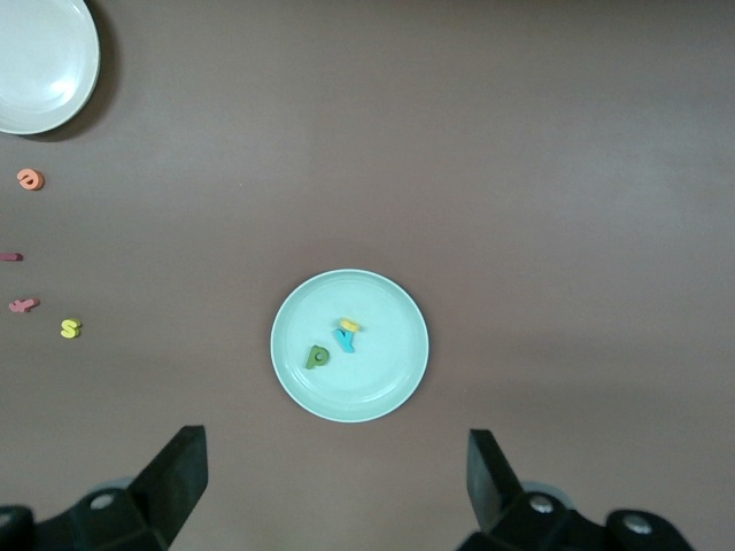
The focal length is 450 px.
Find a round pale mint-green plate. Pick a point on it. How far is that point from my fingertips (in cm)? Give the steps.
Where the fingertips would meet: pixel (341, 439), depth ~ 16.4 cm
Round pale mint-green plate: pixel (361, 385), depth ~ 58.4 cm
Forward = object depth - fingertip depth = 58.4 - 16.4 = 42.0 cm
Right of the fingertips ~ -0.1 cm
Down from the fingertips ~ 8.2 cm
Total distance = sqrt(forward**2 + right**2 + down**2) = sqrt(42.0**2 + (-0.1)**2 + 8.2**2) = 42.8 cm
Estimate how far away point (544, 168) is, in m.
0.548
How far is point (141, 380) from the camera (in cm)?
59.4
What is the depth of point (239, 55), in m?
0.538
